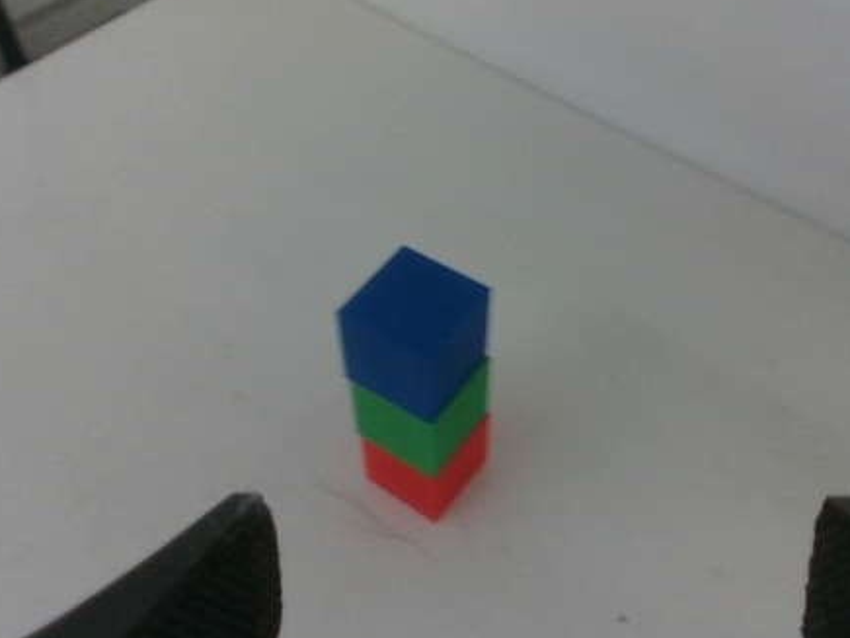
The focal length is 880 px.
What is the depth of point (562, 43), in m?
0.696
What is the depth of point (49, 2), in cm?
83.5
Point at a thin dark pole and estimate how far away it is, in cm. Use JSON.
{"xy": [8, 55], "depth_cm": 78.7}
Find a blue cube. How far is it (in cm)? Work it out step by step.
Pixel: (412, 319)
Opposite edges: (352, 296), (477, 366)
Size in the image = √((477 - 352)² + (366 - 296)²) = 143 px
Physical size ≈ 6.7 cm
Distance from the camera = focal length × physical size / size in the image = 880 × 6.7 / 143 = 41.2 cm
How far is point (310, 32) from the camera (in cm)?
77.6
